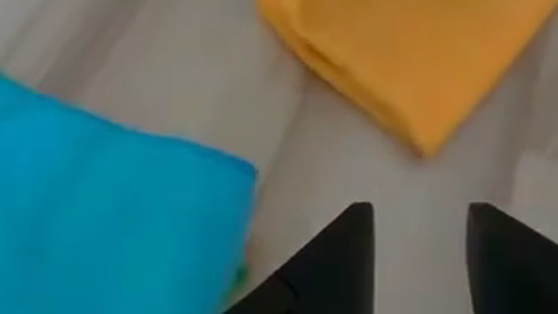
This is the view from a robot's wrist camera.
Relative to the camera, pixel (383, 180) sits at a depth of 33 centimeters.
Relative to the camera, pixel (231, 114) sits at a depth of 34 centimeters.
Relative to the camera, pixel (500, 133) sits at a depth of 34 centimeters.
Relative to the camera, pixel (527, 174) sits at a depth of 33 centimeters.
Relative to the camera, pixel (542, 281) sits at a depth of 7 centimeters.
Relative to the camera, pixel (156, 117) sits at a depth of 34 centimeters.
